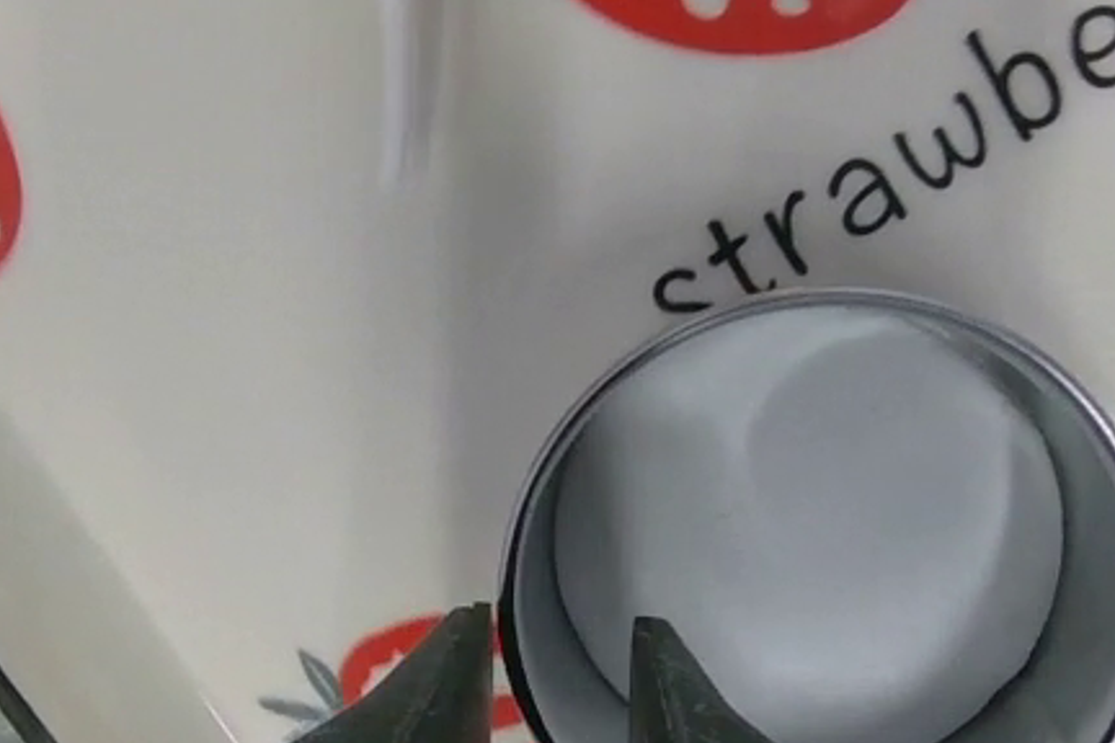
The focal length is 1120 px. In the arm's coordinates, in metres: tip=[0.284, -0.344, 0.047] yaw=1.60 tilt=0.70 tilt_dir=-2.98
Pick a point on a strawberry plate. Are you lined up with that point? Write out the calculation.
Strawberry plate: at (181, 199)
Where the gripper would land if it went straight down: (584, 597)
Gap right in the image ≈ -0.063 m
Gap up in the image ≈ 0.059 m
Image right, in the arm's axes = (cos(yaw), sin(yaw)) = (cos(1.60), sin(1.60)) = (-0.029, 1.000)
Image up, in the arm's axes = (-sin(yaw), cos(yaw)) = (-1.000, -0.029)
Move = gap right * image right + gap up * image up = -0.063 * (-0.029, 1.000) + 0.059 * (-1.000, -0.029) = (-0.057, -0.065) m
New position = tip + move = (0.284, -0.344) + (-0.057, -0.065) = (0.227, -0.409) m
Length of the move = sqrt((-0.057)^2 + (-0.065)^2) = 0.086 m
Lined up (within 0.02 m)? 0.086 >= 0.02, so no
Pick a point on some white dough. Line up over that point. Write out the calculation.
White dough: at (806, 504)
Where the gripper would land if it went straight down: (584, 597)
Gap right in the image ≈ 0.033 m
Gap up in the image ≈ 0.015 m
Image right, in the arm's axes = (cos(yaw), sin(yaw)) = (cos(1.60), sin(1.60)) = (-0.029, 1.000)
Image up, in the arm's axes = (-sin(yaw), cos(yaw)) = (-1.000, -0.029)
Move = gap right * image right + gap up * image up = 0.033 * (-0.029, 1.000) + 0.015 * (-1.000, -0.029) = (-0.016, 0.033) m
New position = tip + move = (0.284, -0.344) + (-0.016, 0.033) = (0.268, -0.311) m
Length of the move = sqrt((-0.016)^2 + 0.033^2) = 0.037 m
Lined up before the move (within 0.02 m)? 0.037 >= 0.02, so no
